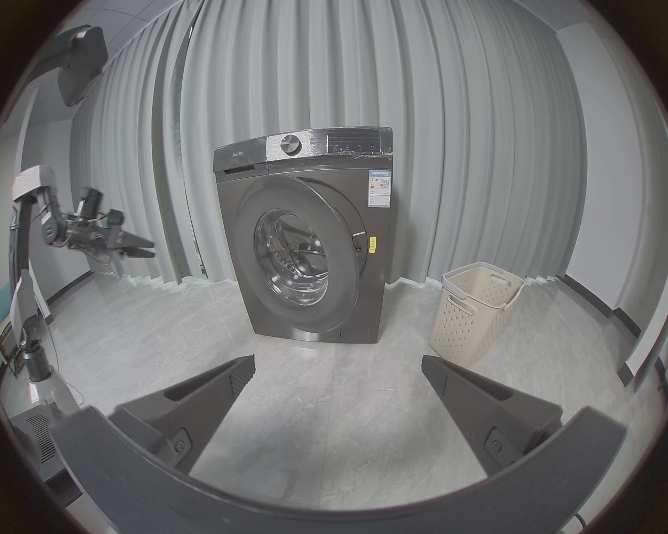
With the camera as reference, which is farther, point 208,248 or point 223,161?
point 208,248

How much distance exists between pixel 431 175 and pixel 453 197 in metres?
0.207

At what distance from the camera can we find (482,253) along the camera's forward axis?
3.671 ft

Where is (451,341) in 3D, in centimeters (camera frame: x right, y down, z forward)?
(46.4, 29.9, 60.9)

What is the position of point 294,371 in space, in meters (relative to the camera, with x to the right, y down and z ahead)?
(-0.161, 0.426, 0.661)

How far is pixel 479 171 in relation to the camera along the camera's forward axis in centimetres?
87.4

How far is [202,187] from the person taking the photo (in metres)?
1.047

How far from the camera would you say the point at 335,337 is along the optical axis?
764 millimetres

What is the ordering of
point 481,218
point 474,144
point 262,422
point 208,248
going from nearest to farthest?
point 262,422 → point 474,144 → point 481,218 → point 208,248

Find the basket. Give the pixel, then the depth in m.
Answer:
(477, 310), 0.485 m

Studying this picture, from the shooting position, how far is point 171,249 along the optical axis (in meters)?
1.094

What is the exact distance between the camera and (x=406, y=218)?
3.535 ft

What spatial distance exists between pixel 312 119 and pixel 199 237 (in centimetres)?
113.4

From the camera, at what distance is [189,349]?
2.321 ft

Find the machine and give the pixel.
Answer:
[306, 236]

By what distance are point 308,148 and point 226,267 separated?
1201mm

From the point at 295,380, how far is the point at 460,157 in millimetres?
1453

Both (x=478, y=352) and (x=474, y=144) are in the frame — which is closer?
(x=478, y=352)

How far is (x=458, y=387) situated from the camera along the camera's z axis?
64 millimetres
